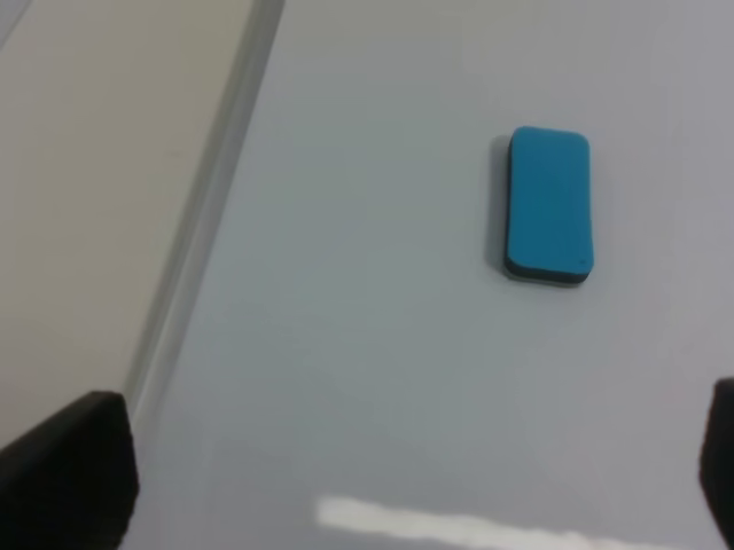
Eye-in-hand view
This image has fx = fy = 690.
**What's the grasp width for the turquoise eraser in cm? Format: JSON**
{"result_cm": 4.9}

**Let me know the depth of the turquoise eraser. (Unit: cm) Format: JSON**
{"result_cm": 40.5}

